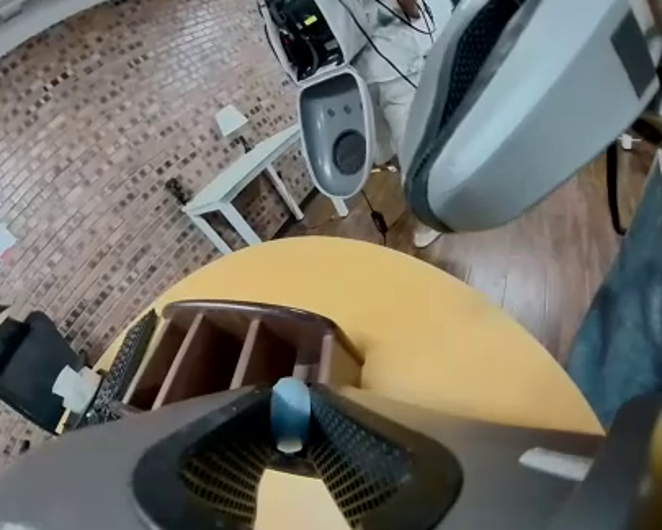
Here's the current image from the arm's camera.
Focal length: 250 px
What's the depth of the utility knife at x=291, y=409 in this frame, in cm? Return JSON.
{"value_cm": 9.9}
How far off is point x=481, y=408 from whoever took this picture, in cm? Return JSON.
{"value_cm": 14.8}
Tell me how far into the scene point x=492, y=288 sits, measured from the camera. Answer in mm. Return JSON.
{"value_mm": 1004}
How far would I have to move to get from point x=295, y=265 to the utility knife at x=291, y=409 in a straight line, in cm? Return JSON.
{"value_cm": 27.6}
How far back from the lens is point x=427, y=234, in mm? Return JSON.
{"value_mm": 1335}
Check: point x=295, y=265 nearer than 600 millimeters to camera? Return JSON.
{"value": true}
